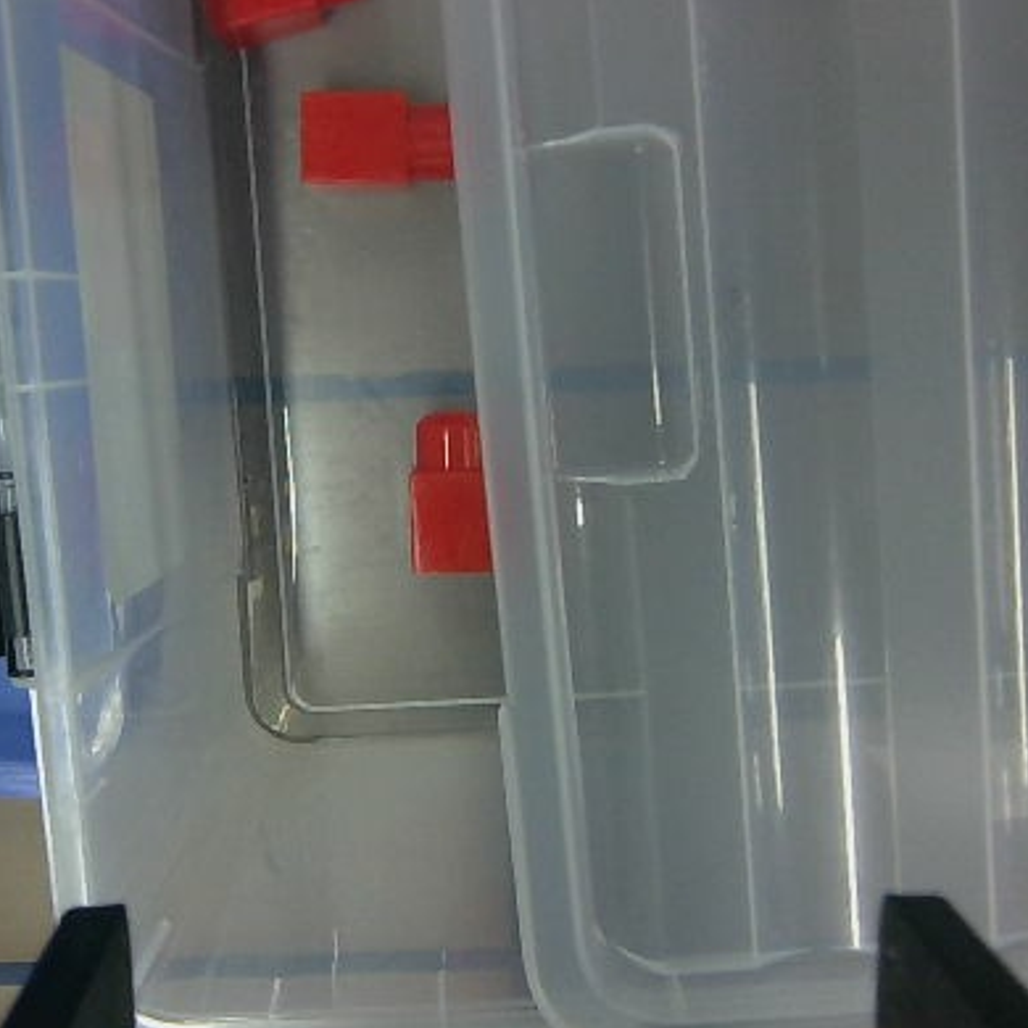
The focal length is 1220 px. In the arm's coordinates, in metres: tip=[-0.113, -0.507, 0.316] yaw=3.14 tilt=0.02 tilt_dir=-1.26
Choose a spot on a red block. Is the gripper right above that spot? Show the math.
Red block: at (441, 491)
Spot straight below the gripper: (449, 578)
Error right in the picture ≈ -0.002 m
Error up in the picture ≈ 0.031 m
Picture right, in the arm's axes = (cos(yaw), sin(yaw)) = (cos(3.14), sin(3.14)) = (-1.000, 0.002)
Picture up, in the arm's axes = (-sin(yaw), cos(yaw)) = (-0.002, -1.000)
Move = error right × picture right + error up × picture up = -0.002 × (-1.000, 0.002) + 0.031 × (-0.002, -1.000) = (0.002, -0.031) m
Target = tip + move = (-0.113, -0.507) + (0.002, -0.031) = (-0.111, -0.538) m
Distance to move = √(0.002² + (-0.031)²) = 0.031 m
Lined up (within 0.02 m)? 0.031 ≥ 0.02, so no
